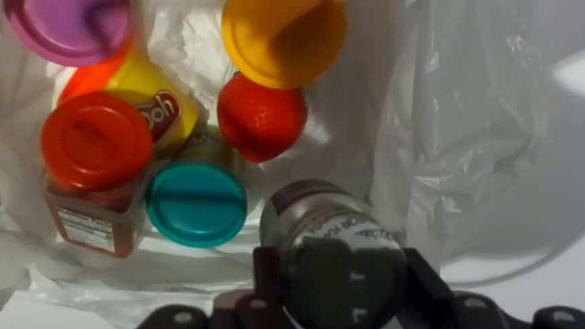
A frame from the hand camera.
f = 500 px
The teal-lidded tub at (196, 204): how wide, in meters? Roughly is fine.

Roughly 0.05 m

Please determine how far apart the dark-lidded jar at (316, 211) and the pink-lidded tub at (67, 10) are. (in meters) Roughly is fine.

Roughly 0.13 m

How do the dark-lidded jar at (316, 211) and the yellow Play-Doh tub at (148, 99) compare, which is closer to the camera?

The dark-lidded jar

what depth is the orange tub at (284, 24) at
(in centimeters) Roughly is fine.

Roughly 20 cm

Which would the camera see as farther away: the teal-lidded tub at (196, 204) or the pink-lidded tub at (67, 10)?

The teal-lidded tub

